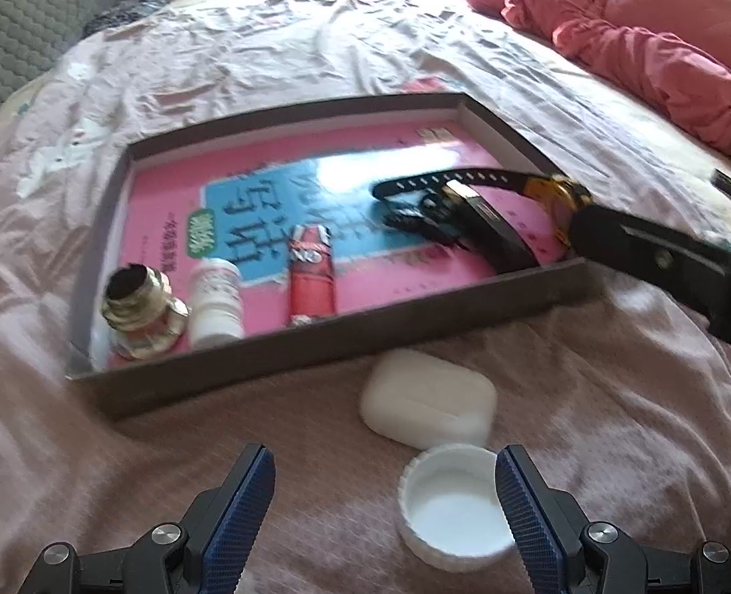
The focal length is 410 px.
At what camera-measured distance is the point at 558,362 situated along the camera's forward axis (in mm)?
196

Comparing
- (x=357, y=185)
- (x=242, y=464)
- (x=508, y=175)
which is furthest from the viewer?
(x=357, y=185)

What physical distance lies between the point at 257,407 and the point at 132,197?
206 mm

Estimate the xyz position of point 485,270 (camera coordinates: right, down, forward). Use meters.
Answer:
(0.067, -0.016, 0.225)

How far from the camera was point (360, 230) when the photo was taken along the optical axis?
9.60 inches

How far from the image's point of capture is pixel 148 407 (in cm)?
16.6

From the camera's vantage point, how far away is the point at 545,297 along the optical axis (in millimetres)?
203

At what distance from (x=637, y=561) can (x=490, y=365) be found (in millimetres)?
140

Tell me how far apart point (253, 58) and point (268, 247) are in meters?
0.406

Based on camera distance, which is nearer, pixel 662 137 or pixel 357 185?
pixel 357 185

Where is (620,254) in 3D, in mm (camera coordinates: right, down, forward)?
(76, -15, 106)

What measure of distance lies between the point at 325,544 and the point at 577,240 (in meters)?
0.142

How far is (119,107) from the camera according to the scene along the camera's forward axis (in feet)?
1.290

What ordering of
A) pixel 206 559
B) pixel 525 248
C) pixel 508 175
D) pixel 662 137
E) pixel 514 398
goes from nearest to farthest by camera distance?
pixel 206 559 < pixel 514 398 < pixel 525 248 < pixel 508 175 < pixel 662 137

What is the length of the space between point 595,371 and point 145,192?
324 millimetres

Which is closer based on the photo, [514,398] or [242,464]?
[242,464]

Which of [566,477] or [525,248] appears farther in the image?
[525,248]

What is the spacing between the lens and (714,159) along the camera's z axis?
1.488 feet

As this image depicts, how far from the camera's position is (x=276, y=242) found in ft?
0.774

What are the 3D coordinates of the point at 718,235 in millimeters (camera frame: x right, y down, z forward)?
(336, -73, 286)

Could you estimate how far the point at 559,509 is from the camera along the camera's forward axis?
7.4 cm

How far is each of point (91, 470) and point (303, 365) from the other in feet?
0.351

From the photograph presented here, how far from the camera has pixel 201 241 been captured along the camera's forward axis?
0.238 meters
